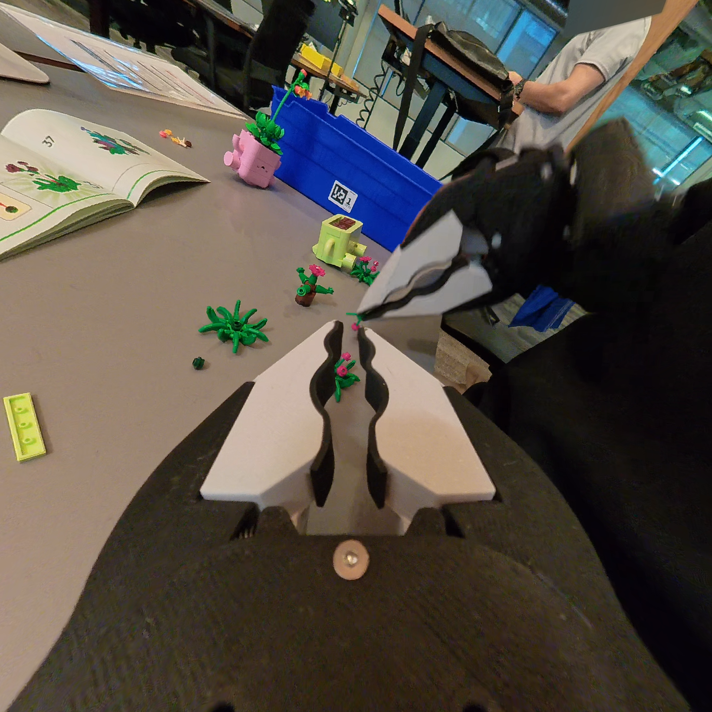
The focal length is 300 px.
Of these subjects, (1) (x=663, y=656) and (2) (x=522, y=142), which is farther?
(2) (x=522, y=142)

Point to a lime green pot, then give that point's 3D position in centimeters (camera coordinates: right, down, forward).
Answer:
[339,240], at (-1.9, -13.0, 33.6)

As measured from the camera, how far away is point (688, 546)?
14.6cm

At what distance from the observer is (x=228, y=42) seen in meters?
1.80

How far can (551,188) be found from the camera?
175 mm

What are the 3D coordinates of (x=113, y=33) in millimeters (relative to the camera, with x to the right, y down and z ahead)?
(-1883, -2501, 2317)

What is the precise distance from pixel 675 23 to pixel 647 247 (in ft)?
9.80

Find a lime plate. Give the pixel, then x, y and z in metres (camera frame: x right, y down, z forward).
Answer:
[23, 427], at (-0.139, 0.030, 0.125)

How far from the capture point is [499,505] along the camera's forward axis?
0.06m

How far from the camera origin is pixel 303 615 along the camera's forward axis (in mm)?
44

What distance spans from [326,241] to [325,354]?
0.873ft

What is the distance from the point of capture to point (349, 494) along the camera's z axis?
0.578ft

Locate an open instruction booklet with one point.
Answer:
(77,173)

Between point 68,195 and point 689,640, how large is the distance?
436mm

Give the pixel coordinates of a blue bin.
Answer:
(346,165)

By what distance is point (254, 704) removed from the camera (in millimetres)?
37

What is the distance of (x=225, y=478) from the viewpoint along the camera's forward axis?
6.7 centimetres

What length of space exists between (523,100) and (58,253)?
1.95m

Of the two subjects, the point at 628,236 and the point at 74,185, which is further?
the point at 74,185

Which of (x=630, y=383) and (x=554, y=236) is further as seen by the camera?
(x=630, y=383)

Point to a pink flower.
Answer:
(310, 287)

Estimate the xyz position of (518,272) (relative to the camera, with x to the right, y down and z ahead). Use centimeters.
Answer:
(11.1, -5.7, 20.5)

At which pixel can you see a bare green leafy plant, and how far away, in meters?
(233, 326), 0.212 meters
